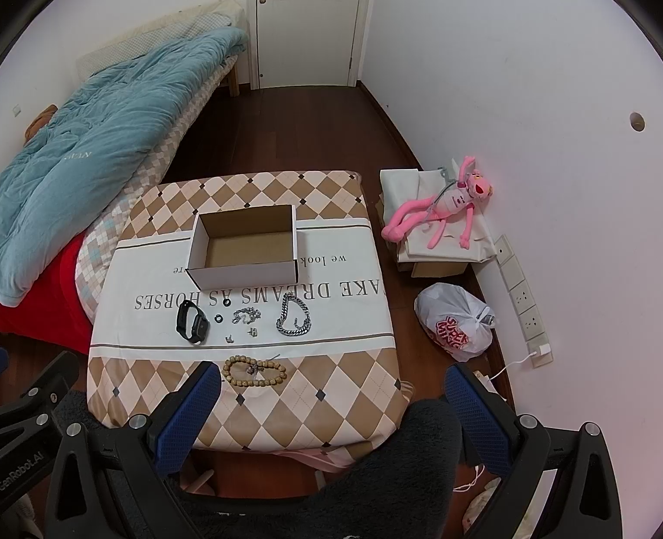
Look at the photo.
how about the surface at x=274, y=121, is it farther than 290 cm from the camera
Yes or no? No
depth of the surface at x=351, y=294
Use cm. Around 45.1 cm
Is the distance from the camera to the surface at x=520, y=235 greater than the distance to the surface at x=312, y=143? Yes or no? No
I need to know which of the surface at x=411, y=334 and the surface at x=381, y=76 is farther from the camera. The surface at x=381, y=76
